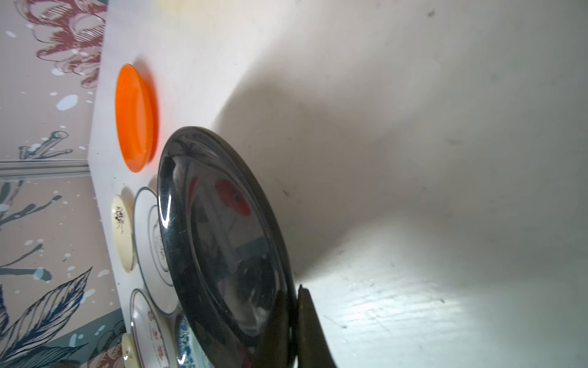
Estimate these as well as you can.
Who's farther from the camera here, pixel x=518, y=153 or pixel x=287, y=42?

pixel x=287, y=42

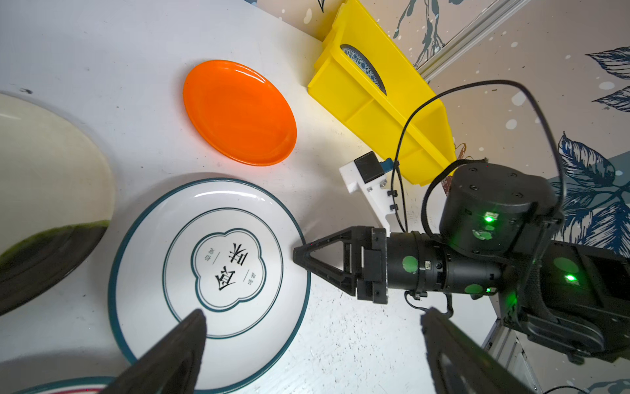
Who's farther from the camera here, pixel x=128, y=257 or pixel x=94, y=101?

pixel x=94, y=101

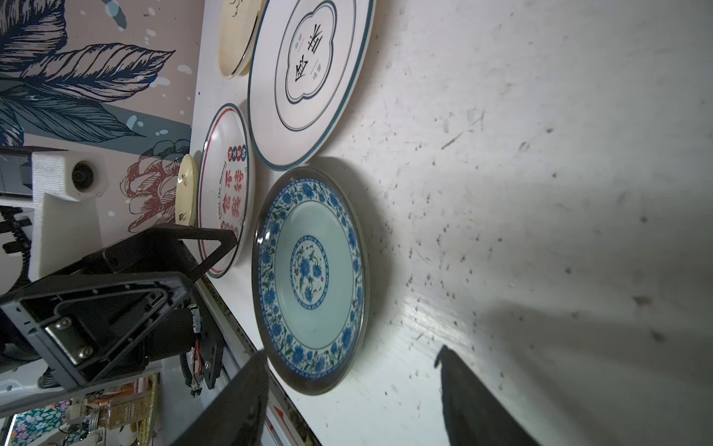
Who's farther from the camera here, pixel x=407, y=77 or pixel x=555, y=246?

pixel x=407, y=77

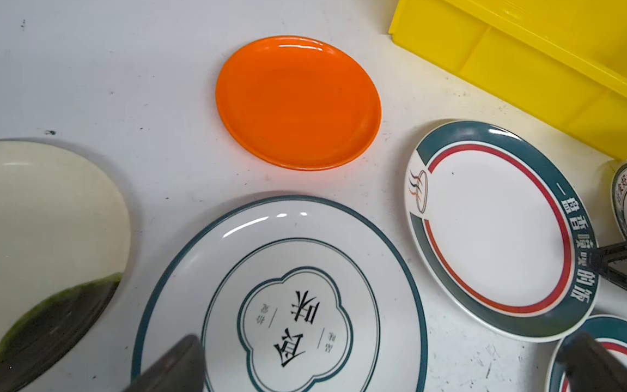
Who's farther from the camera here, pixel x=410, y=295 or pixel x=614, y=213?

pixel x=614, y=213

